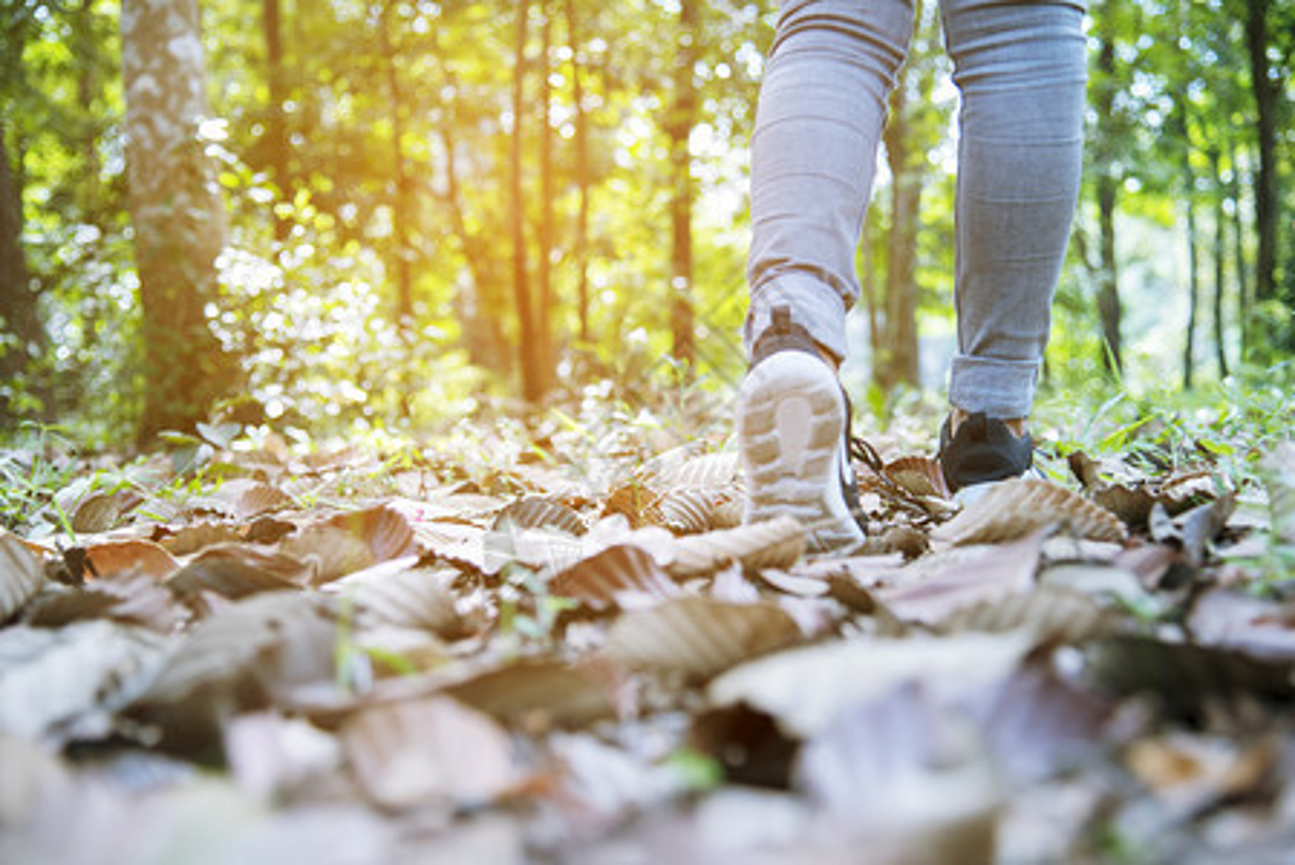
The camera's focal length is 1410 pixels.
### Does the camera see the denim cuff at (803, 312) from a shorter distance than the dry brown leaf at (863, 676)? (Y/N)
N.

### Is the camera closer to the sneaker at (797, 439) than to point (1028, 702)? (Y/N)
N.

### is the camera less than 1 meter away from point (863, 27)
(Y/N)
N.

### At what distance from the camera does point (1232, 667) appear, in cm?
89.5 centimeters.

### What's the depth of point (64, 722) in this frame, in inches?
36.7 inches.

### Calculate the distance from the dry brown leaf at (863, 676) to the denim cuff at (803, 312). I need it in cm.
57.5 centimeters.

